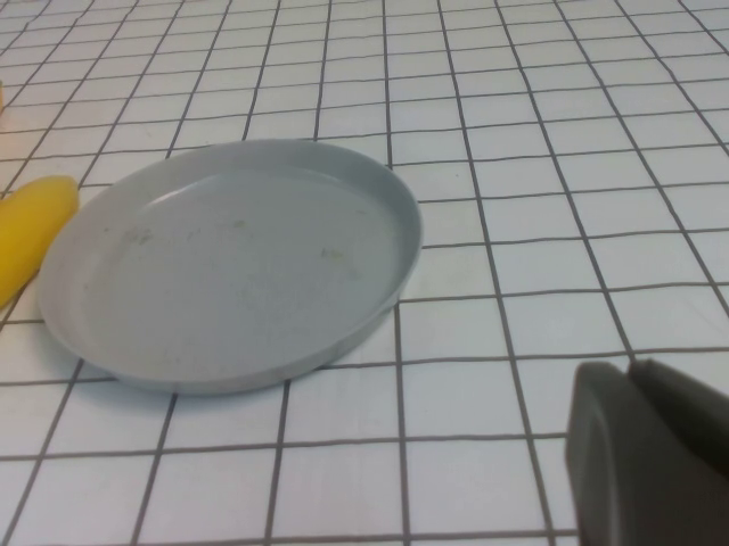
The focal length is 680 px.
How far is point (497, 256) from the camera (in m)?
0.330
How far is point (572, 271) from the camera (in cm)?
31.9
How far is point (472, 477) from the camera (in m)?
0.242
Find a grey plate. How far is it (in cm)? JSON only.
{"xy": [234, 267], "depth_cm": 33.5}
